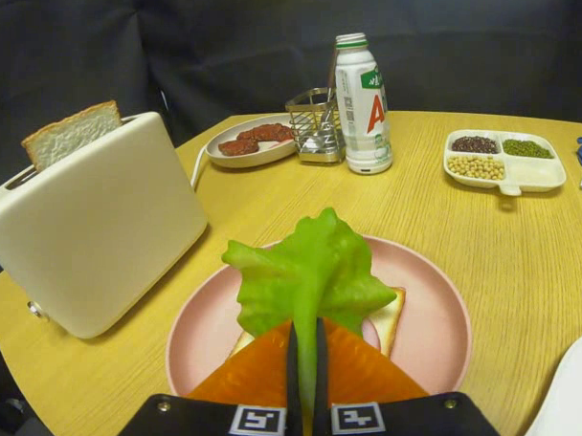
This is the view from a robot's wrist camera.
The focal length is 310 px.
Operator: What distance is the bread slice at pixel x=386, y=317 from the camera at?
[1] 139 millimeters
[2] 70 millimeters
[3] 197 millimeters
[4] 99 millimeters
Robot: 3
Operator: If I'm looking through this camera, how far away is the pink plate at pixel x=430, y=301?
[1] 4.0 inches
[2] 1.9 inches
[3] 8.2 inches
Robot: 3
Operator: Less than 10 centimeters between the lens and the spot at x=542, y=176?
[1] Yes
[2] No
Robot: 2
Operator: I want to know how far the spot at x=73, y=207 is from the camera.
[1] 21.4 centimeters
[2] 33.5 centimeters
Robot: 1
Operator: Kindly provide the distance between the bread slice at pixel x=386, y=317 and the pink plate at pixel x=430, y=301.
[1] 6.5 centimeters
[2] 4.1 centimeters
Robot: 2
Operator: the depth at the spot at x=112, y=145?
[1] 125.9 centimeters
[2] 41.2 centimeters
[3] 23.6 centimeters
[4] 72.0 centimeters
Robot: 3
